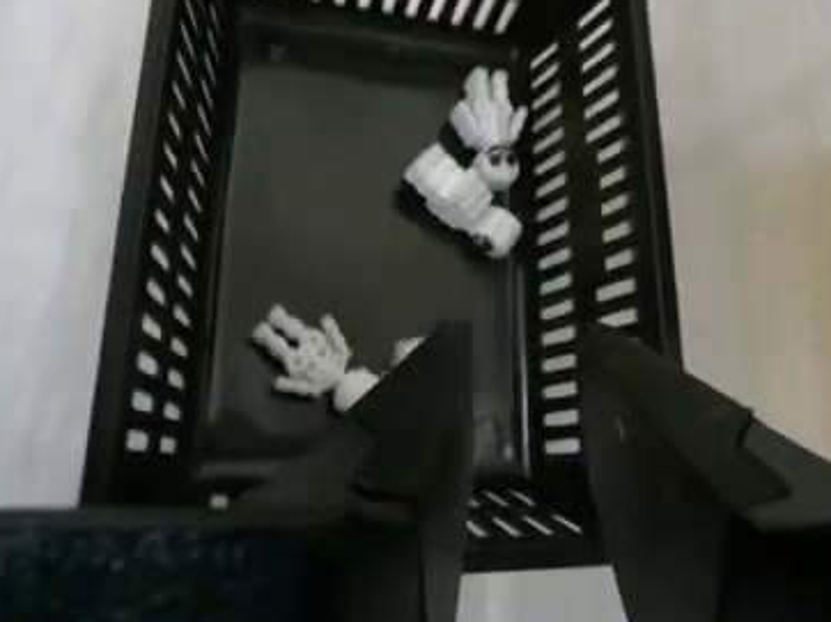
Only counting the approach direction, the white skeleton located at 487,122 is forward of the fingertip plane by 0.110 metres.
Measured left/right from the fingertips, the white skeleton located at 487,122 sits 0.003 metres to the left.
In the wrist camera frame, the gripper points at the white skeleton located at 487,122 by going up.
